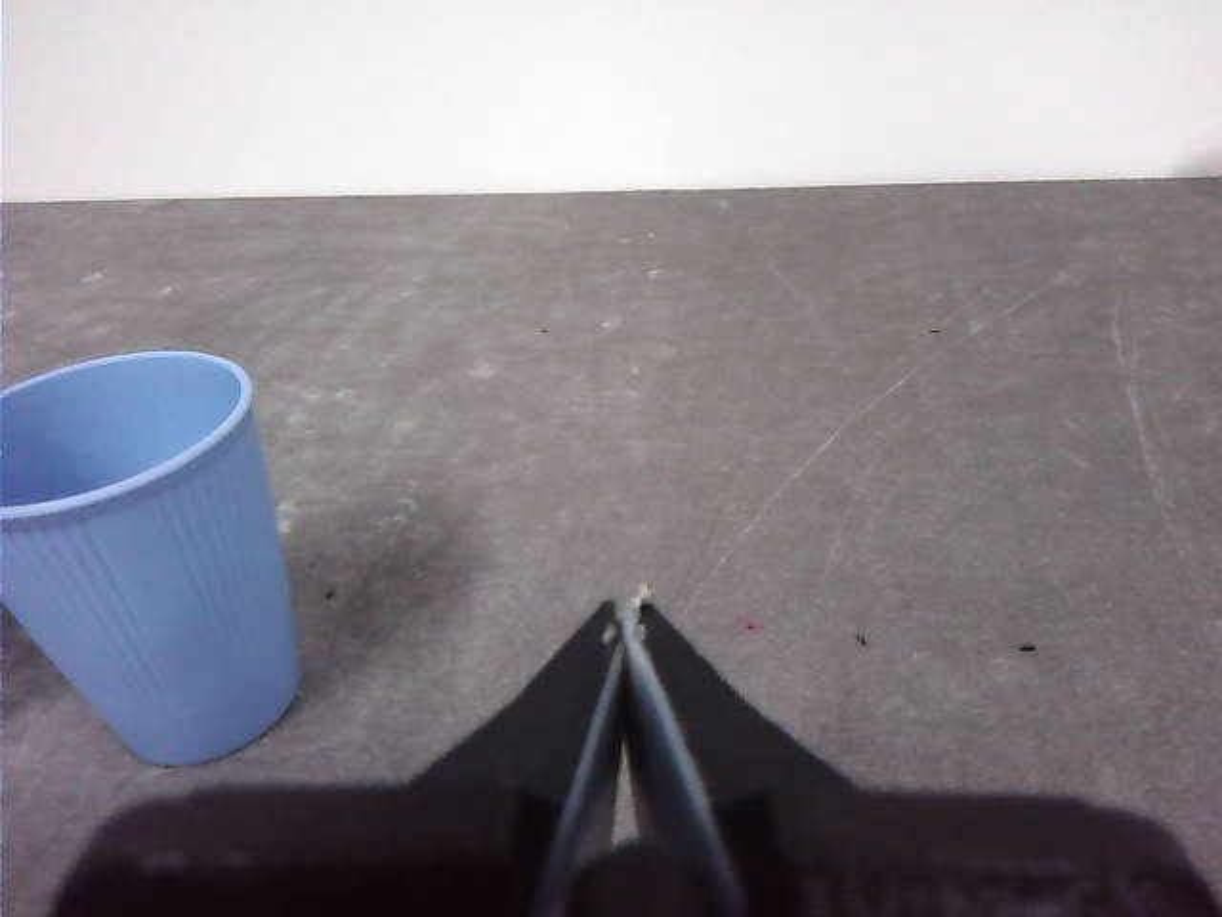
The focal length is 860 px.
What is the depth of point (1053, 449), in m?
0.374
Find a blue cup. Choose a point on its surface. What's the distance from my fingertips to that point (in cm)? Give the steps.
Where the fingertips would meet: at (625, 621), depth ≈ 13.4 cm
Blue cup: at (142, 564), depth ≈ 21.7 cm
Ahead = object depth − fingertip depth = 21.7 − 13.4 = 8.3 cm
Right of the fingertips ≈ -12.1 cm
Down from the fingertips ≈ 0.1 cm
Straight-line distance = √(ahead² + right² + down²) = √(8.3² + (-12.1)² + 0.1²) = 14.7 cm
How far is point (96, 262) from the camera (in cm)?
66.9
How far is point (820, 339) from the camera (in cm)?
48.1
